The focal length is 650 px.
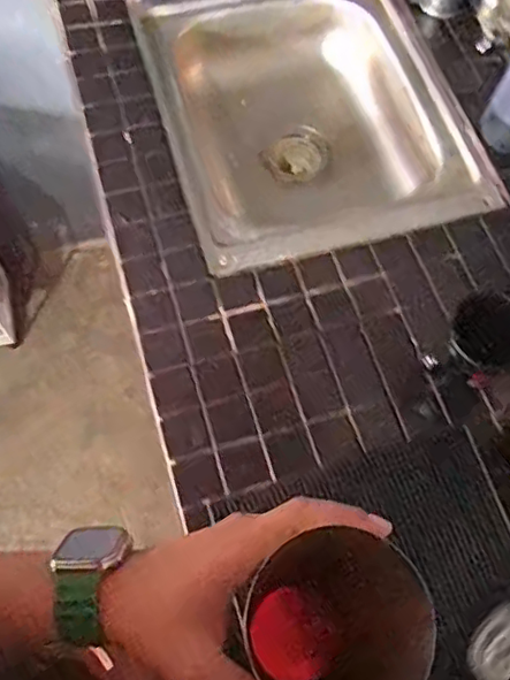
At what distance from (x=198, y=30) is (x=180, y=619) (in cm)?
96.1

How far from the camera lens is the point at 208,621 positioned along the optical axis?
313 millimetres

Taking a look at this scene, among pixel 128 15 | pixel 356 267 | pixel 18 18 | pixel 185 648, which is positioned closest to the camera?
pixel 185 648

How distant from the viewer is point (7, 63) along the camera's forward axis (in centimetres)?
135.2

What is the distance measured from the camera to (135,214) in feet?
2.68

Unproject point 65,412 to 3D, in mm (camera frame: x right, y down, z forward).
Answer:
(-492, 189, 1686)

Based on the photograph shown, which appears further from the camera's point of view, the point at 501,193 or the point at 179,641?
the point at 501,193

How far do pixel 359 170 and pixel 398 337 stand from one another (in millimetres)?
345

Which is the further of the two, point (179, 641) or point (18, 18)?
point (18, 18)

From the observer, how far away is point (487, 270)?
2.540ft

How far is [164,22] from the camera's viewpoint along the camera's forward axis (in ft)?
3.37

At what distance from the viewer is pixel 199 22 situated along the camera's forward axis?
103.5 centimetres

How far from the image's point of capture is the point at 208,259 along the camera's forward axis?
792 mm

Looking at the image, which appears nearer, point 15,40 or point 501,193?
point 501,193

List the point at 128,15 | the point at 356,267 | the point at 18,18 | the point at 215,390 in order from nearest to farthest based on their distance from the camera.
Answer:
the point at 215,390 → the point at 356,267 → the point at 128,15 → the point at 18,18

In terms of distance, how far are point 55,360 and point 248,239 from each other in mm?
1049

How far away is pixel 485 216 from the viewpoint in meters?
0.81

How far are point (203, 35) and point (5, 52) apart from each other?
0.51 meters

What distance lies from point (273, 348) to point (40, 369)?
112.7 centimetres

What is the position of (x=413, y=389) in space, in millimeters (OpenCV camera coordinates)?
(174, 54, 701)

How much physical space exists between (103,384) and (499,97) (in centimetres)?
120.5

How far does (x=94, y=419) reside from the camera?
1.68m

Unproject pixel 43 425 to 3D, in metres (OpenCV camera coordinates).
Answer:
(-0.547, 0.221, 1.683)
